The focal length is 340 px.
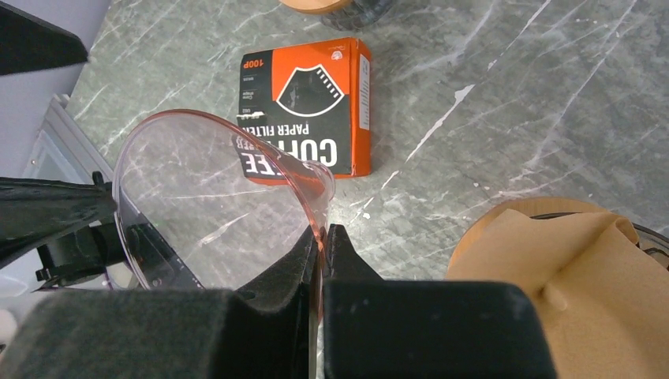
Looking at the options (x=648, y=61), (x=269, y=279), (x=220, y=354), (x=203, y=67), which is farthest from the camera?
(x=203, y=67)

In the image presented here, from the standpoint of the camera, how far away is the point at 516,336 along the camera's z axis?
0.03 meters

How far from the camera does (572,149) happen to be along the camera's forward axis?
1.018ft

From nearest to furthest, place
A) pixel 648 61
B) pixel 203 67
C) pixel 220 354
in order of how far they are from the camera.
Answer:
pixel 220 354 → pixel 648 61 → pixel 203 67

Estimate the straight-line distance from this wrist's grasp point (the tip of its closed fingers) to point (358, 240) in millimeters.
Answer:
255

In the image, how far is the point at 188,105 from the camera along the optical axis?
48.1 cm

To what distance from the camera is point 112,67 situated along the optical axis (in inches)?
21.06

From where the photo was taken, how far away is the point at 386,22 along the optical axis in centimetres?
36.4

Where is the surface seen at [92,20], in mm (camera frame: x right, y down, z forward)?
(-393, -264, 536)

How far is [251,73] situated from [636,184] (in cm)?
38.1

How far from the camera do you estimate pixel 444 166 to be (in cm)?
35.5

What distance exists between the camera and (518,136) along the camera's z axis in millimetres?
326

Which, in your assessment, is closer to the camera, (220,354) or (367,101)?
(220,354)

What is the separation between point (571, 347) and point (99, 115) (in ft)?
2.21

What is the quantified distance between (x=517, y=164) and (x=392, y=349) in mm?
344

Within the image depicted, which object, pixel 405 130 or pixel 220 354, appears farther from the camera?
pixel 405 130

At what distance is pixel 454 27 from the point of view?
13.35 inches

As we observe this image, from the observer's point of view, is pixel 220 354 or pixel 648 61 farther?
pixel 648 61

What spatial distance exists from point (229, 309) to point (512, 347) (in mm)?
26

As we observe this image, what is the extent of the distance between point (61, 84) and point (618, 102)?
2.571ft

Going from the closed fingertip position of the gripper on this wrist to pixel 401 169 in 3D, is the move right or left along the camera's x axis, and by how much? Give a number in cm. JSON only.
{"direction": "right", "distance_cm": 7.2}

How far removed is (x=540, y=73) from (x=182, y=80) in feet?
1.45

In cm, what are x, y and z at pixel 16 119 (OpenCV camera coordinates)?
(-55.2, -11.6, 57.7)

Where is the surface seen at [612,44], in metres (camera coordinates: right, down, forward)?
(0.235, -0.123, 0.292)

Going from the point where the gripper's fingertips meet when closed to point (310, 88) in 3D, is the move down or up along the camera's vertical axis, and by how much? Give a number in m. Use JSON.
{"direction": "up", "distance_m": 0.118}

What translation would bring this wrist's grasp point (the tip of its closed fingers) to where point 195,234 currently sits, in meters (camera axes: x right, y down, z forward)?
(-0.068, 0.005, 0.024)

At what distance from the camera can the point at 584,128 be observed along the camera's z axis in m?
0.30
